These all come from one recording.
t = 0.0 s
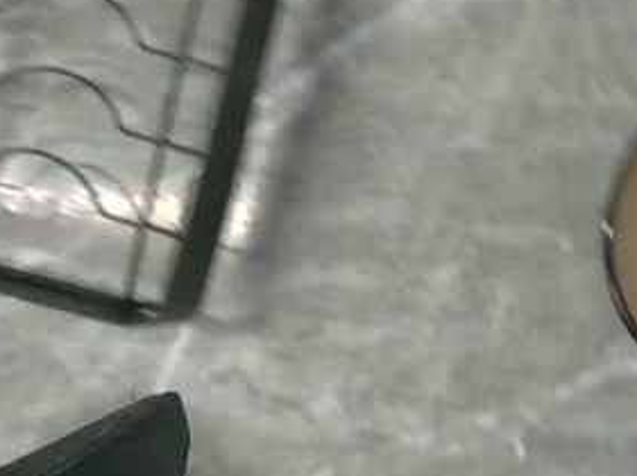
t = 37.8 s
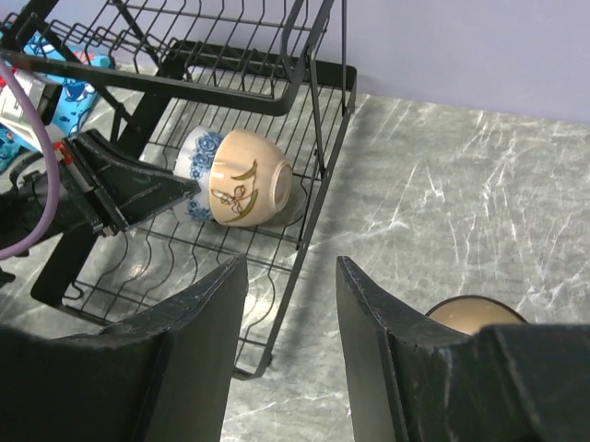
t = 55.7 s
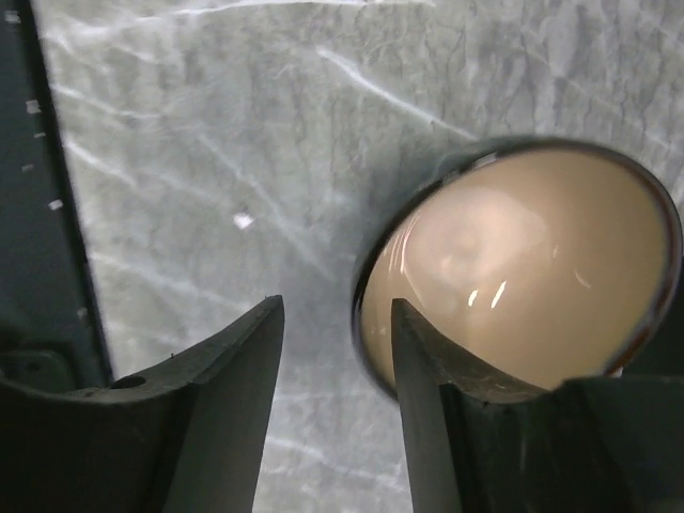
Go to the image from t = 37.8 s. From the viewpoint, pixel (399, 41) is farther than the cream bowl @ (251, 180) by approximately 0.071 metres.
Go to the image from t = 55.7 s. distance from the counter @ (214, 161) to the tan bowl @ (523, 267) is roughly 0.158 metres
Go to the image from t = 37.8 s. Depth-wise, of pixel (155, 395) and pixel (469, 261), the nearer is pixel (155, 395).
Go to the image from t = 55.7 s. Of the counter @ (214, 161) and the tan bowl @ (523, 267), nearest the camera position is the counter.
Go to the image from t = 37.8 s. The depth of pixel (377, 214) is 0.473 metres.
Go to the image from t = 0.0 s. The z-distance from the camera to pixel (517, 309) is 0.382 metres.
